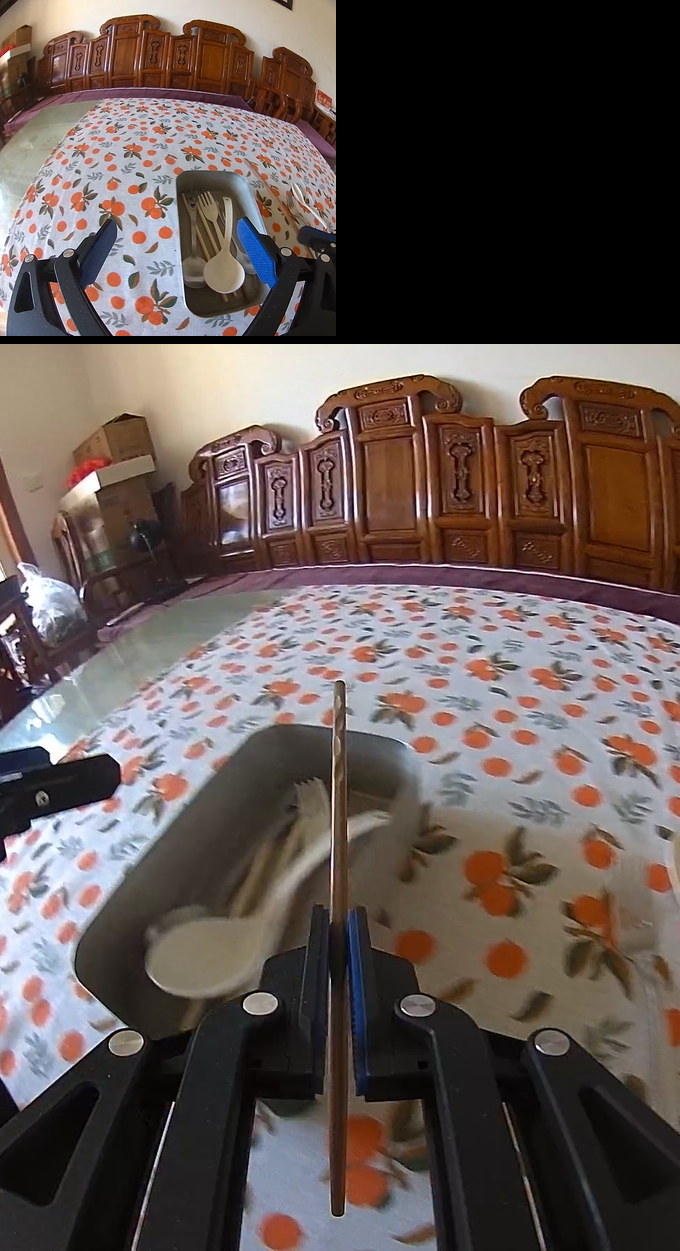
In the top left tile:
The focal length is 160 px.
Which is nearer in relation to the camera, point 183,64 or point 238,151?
point 238,151

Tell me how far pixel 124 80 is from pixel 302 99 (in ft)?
5.520

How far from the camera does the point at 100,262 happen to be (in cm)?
7.9

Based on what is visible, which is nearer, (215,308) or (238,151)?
(215,308)

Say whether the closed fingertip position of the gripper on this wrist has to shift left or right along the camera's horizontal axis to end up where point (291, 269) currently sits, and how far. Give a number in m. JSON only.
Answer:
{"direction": "right", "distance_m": 0.051}

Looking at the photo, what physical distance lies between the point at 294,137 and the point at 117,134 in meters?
0.703

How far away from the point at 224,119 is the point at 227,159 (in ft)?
0.776

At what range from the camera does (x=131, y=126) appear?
0.454 metres

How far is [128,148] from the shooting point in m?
0.374

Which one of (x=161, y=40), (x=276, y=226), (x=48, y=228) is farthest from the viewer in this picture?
(x=161, y=40)

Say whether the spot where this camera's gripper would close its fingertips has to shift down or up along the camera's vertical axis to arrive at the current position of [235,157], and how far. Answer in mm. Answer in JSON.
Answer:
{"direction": "up", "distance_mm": 69}

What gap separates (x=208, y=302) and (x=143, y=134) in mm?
399

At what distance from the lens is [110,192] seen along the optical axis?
277 mm

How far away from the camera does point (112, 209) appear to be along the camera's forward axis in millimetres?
251

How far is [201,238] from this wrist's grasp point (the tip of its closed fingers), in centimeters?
11.9

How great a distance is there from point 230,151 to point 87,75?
1.394 meters

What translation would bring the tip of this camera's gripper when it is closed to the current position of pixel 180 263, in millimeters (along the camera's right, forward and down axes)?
(5, 23, 63)

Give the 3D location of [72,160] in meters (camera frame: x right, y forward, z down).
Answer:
(-0.231, 0.334, -0.020)

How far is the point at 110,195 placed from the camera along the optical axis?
0.272 m

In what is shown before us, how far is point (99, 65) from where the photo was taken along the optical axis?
1078 millimetres

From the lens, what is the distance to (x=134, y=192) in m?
0.281

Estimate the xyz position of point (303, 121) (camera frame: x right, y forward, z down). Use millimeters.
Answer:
(1256, 1045, -463)

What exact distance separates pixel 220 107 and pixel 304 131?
0.800m

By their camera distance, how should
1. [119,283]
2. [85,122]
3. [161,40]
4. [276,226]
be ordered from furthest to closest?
[161,40]
[85,122]
[276,226]
[119,283]

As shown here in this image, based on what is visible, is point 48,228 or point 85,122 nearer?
point 48,228

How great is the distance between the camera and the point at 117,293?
0.507ft

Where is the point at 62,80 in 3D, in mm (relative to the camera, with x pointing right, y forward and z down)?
(-1038, 1121, -857)
